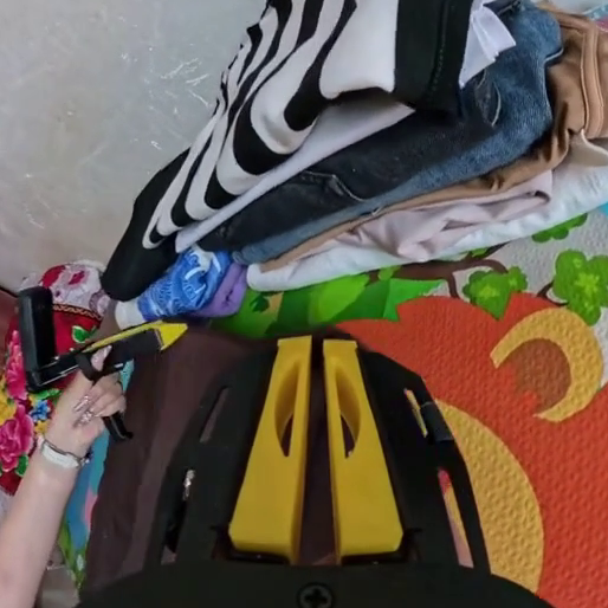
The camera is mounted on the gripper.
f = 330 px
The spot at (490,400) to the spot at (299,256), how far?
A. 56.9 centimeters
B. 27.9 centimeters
B.
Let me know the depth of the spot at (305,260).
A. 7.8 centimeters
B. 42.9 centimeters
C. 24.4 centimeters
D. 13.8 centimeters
B.
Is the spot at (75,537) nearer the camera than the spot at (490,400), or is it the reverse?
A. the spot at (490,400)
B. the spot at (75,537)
A.
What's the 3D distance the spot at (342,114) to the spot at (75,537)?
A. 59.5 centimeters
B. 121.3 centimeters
B.
